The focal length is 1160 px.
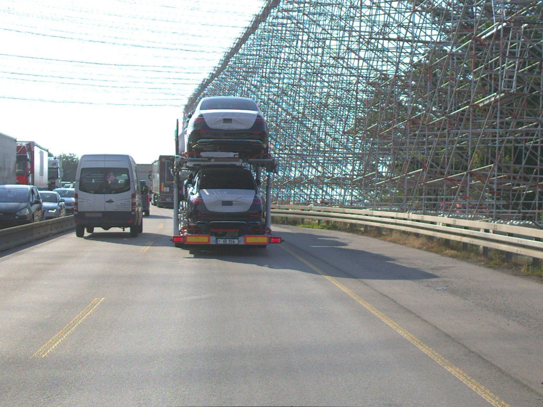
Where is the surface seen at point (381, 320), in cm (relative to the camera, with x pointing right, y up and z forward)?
(137, -144, 1448)

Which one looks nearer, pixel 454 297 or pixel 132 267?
pixel 454 297

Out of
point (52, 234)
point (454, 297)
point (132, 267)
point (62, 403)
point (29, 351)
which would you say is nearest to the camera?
point (62, 403)

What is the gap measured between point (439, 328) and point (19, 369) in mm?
5526

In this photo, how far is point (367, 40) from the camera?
61.0m

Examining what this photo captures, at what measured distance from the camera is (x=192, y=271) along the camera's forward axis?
73.5 ft

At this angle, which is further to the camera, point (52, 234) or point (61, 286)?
point (52, 234)

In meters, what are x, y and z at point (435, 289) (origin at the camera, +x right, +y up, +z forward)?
(2.70, -1.41, 19.14)

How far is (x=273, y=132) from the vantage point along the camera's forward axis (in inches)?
1037

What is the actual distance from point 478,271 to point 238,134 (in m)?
6.40

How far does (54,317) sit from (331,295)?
5.15 meters

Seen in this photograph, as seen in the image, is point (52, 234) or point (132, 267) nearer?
point (132, 267)

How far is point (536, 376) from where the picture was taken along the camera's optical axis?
1014cm

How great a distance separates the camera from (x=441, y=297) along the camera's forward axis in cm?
1776

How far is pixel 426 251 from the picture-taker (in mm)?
30360

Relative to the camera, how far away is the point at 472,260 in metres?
27.1

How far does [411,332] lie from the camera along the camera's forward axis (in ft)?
43.6

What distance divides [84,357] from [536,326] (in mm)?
5832

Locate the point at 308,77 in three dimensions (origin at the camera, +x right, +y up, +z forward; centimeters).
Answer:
(226, 761, 7060)

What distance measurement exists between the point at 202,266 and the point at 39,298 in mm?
7612

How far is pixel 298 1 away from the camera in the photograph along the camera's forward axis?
78.9m

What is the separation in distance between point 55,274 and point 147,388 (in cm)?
1173

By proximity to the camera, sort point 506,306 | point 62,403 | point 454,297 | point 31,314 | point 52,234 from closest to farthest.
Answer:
1. point 62,403
2. point 31,314
3. point 506,306
4. point 454,297
5. point 52,234
